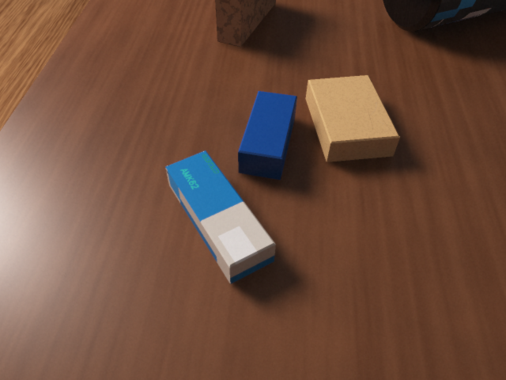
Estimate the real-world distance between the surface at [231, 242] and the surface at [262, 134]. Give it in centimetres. 7 cm
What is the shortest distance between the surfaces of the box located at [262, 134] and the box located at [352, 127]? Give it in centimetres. 1 cm
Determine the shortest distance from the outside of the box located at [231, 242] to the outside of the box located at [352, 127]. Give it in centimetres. 6 cm
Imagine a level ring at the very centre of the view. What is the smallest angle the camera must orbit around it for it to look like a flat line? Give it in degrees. 50°
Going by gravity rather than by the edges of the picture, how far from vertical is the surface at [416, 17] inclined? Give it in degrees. 0°
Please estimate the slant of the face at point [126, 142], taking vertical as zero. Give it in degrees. 90°
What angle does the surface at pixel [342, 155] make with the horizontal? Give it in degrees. 90°
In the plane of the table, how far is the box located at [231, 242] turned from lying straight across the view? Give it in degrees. 59°
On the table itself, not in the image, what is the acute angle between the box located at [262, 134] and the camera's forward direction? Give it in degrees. 11°
